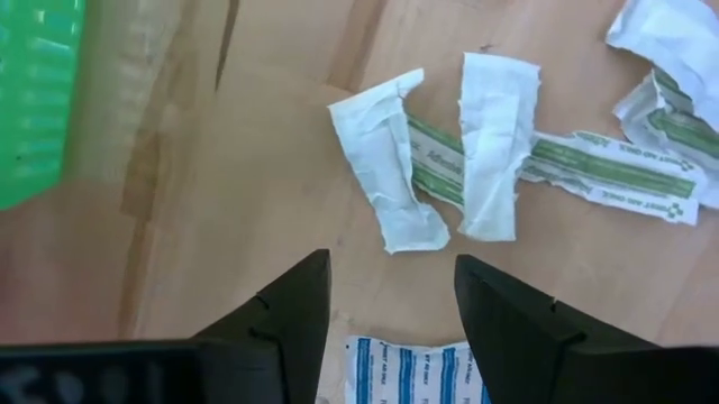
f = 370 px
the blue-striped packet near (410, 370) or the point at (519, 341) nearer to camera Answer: That would be the point at (519, 341).
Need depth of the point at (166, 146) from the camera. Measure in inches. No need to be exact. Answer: The depth is 5 in.
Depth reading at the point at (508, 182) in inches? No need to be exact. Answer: Estimated at 4 in.
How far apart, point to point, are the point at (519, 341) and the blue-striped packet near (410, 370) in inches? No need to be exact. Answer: The distance is about 3 in.
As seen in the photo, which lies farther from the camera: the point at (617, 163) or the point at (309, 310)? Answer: That's the point at (617, 163).
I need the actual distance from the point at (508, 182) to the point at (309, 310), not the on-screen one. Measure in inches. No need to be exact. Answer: I get 3 in.
